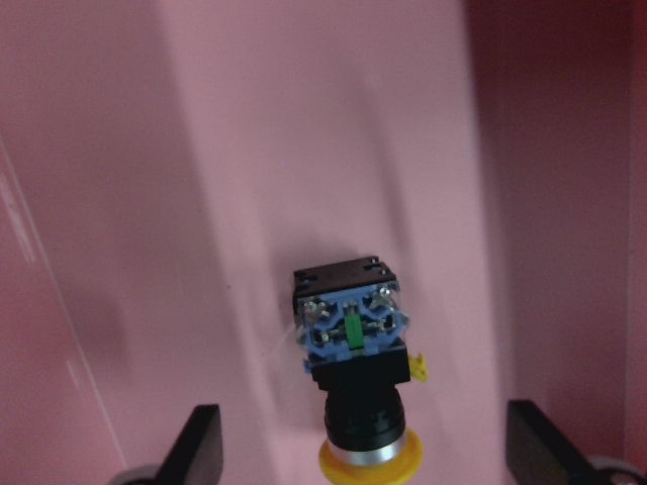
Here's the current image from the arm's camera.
depth of the point at (454,394) relative to the point at (317,60), how much more
Depth difference is 4.3 cm.
Find the depth of the point at (109,203).
About 16.0 cm from the camera.
Which is further into the scene, the point at (543,349) or the point at (36,179)?
The point at (543,349), it's more distant.
I'd like to know the distance between the point at (354,329) and the point at (36,179).
11.6 cm or so.
Let me know whether the point at (354,329) is farther from the camera than 30 cm.
No
Can you tell how far the point at (325,254) is from the camera?
Close to 17.4 cm.
